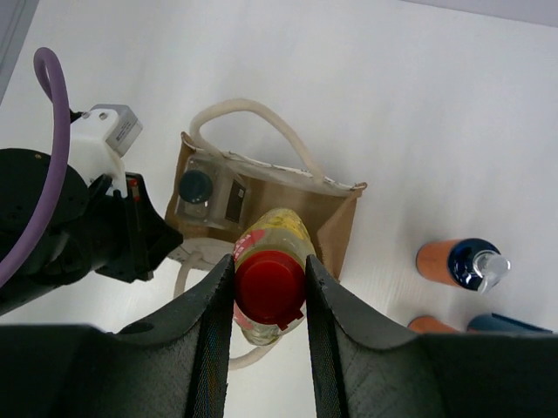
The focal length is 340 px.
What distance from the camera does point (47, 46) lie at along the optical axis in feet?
1.991

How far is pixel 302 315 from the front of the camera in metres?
0.138

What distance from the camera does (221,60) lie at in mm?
566

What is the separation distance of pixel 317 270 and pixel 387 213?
0.410 metres

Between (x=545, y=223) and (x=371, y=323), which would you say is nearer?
(x=371, y=323)

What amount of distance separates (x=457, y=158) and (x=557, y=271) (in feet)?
0.678

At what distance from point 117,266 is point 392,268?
364mm

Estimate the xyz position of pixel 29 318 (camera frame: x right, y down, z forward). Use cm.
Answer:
(-40.3, 17.2, 54.5)

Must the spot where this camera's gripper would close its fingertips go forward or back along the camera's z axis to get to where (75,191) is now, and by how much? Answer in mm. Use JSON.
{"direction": "forward", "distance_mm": 58}

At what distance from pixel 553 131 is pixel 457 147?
138mm

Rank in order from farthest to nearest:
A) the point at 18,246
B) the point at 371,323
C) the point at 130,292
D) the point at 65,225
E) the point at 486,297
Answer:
the point at 130,292, the point at 486,297, the point at 65,225, the point at 18,246, the point at 371,323

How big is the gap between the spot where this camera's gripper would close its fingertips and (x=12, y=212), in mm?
137

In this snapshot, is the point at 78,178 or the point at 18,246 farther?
the point at 78,178

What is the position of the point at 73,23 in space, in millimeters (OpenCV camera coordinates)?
(-369, -340, 608)

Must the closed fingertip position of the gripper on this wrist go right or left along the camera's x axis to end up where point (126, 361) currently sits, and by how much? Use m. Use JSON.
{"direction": "left", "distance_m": 0.017}

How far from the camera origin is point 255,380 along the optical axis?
49.5 cm

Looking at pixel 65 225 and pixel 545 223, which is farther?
pixel 545 223

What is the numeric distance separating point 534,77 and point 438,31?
0.159m

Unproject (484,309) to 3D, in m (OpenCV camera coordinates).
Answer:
(0.287, 0.137, 0.473)

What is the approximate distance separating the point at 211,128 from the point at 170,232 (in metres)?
0.241

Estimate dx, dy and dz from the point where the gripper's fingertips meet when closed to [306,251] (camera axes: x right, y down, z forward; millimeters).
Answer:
(18, 0, 24)

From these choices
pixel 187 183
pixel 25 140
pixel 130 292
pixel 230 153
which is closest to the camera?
pixel 187 183

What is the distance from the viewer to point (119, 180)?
28.0 centimetres

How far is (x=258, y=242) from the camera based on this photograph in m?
0.156

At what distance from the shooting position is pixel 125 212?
0.947ft

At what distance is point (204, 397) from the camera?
81 millimetres

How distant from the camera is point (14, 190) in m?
0.178
